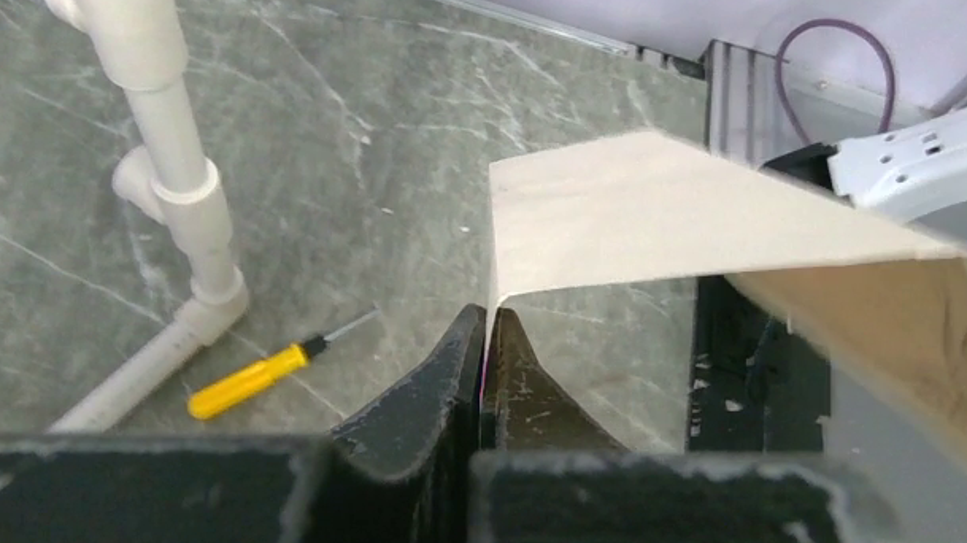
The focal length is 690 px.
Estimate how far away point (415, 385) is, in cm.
9.8
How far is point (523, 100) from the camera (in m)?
0.676
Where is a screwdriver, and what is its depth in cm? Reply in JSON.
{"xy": [251, 380], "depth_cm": 47.9}
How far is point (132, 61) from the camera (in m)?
0.273
